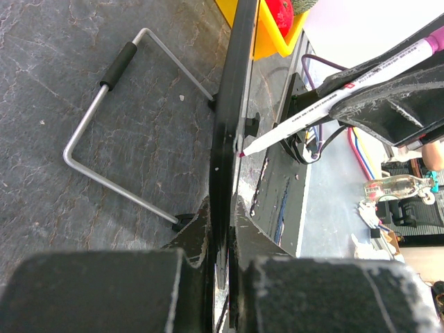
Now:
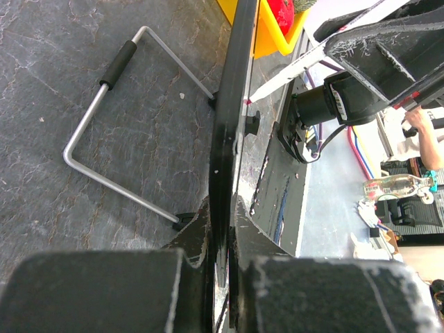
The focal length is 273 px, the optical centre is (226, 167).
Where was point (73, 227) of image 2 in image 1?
[74, 229]
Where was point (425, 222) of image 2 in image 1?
[427, 222]
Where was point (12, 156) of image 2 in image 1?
[13, 159]
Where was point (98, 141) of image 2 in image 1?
[98, 143]
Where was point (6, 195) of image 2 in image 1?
[7, 197]
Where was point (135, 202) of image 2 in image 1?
[135, 204]
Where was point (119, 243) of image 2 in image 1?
[119, 244]
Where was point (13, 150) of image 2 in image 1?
[14, 152]
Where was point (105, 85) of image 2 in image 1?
[105, 86]
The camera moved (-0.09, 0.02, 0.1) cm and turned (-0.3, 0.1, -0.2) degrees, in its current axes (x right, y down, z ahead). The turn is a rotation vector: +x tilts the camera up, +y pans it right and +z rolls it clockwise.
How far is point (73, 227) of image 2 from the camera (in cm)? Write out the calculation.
Same point in image 1: (74, 229)
Lens distortion: small
Without the rotation = (74, 229) rotated by (0.3, -0.1, 0.2) degrees = (73, 227)
Shift in x = 73 − 73 = 0 px, too small to triangulate
Estimated depth ≈ 17.3 cm
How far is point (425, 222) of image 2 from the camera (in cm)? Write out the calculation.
Same point in image 1: (427, 222)
Lens distortion: small
Without the rotation = (427, 222) rotated by (0.3, -0.1, 0.2) degrees = (426, 221)
Shift in x = 426 − 425 = 1 px, too small to triangulate
Estimated depth ≈ 349.7 cm
